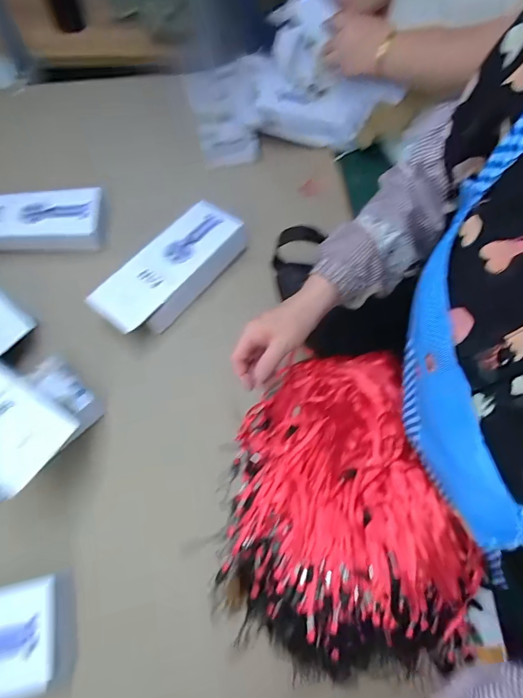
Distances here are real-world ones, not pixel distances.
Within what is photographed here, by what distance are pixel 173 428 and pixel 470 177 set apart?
1.810 feet

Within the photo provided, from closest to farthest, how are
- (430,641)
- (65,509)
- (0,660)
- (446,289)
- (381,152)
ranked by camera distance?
1. (446,289)
2. (0,660)
3. (430,641)
4. (65,509)
5. (381,152)

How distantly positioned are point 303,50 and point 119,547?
2.891 feet

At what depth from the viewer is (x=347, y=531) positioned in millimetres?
469

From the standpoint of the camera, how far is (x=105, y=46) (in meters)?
1.011

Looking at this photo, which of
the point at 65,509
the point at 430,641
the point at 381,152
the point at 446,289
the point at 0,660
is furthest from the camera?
the point at 381,152

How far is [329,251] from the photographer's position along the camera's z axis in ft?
1.473

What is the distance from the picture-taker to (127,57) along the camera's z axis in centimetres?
102.6

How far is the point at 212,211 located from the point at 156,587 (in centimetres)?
59.9

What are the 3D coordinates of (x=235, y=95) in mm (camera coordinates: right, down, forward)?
(-49, -478, 753)

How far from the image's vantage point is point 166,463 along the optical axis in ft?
2.178

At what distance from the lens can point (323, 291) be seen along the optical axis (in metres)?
0.438

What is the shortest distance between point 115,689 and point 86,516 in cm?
21.9

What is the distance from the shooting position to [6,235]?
2.104ft

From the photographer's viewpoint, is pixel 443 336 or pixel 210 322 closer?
pixel 443 336

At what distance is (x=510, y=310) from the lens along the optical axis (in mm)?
249

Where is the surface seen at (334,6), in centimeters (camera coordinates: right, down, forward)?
(12.6, -58.9, 68.7)

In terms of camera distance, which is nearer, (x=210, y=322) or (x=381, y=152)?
(x=210, y=322)

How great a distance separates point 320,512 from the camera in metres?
0.483

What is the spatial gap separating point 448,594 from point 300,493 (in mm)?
208

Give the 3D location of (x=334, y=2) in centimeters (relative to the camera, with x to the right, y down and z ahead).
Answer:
(12.5, -59.7, 68.8)

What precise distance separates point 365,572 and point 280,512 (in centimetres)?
11.4

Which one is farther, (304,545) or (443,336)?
(304,545)
